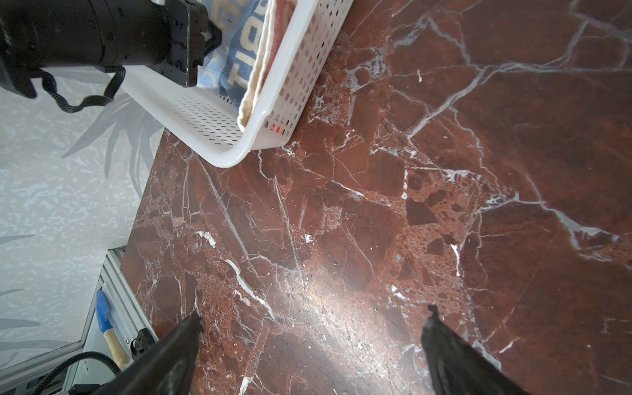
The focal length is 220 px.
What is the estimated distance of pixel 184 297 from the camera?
39.4 cm

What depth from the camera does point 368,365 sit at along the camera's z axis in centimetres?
23.8

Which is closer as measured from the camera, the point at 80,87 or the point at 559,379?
the point at 559,379

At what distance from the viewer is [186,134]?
0.227 meters

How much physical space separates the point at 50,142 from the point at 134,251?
0.234m

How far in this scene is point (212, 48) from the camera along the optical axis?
275mm

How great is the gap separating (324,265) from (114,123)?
478 millimetres

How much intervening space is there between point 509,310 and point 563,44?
20.2 cm

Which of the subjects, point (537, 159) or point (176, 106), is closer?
point (537, 159)

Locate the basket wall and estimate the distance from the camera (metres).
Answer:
(294, 86), 0.221 metres

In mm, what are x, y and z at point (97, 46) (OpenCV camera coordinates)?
(-155, -106, 164)

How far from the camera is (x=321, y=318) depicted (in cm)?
26.6

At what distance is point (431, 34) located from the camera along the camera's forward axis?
21.8 cm

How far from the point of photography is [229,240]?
344 millimetres

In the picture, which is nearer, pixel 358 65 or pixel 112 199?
pixel 358 65

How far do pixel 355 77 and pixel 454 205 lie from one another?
165mm

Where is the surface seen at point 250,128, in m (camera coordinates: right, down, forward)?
(-0.048, -0.056, 0.188)

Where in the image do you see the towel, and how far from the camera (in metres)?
(239, 58), 0.298 metres

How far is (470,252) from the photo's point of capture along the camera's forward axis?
7.81 inches
